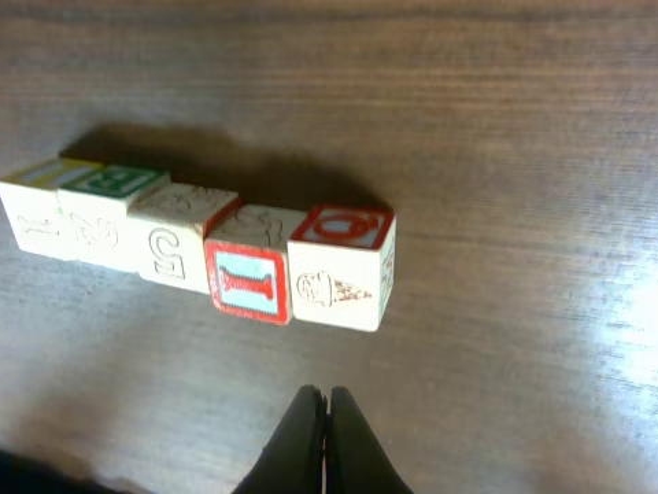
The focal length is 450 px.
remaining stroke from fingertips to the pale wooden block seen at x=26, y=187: 9 centimeters
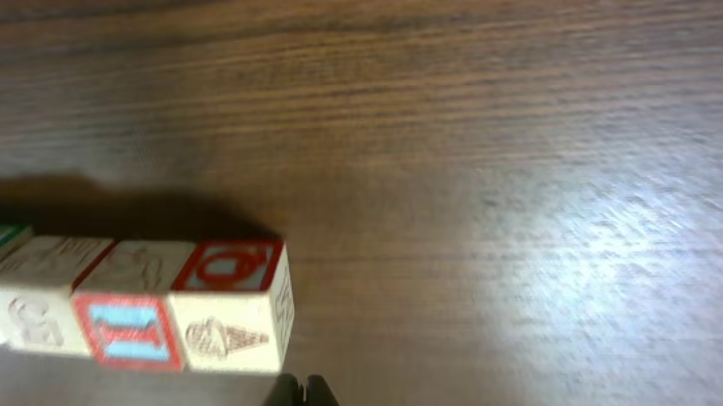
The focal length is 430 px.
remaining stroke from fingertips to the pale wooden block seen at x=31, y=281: 4 centimeters
